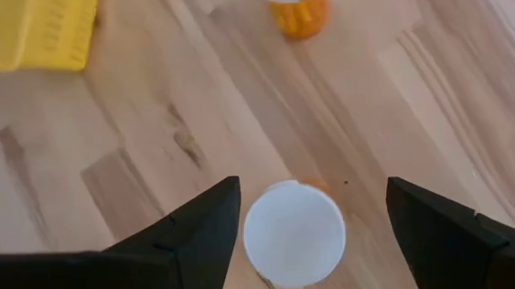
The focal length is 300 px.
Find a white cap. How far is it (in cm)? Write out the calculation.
Position in the image: (294, 224)
Edges: (257, 200), (332, 271)
Size in the image = sqrt((332 - 257)**2 + (271 - 200)**2) = 103 px
Physical size ~ 4.4 cm
Distance = focal length * physical size / size in the image = 300 * 4.4 / 103 = 12.8 cm
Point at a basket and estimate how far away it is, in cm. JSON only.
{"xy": [43, 0], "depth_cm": 16.5}
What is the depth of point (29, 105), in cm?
22.3
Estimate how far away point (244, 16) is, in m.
0.205
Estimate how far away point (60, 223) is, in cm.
21.5
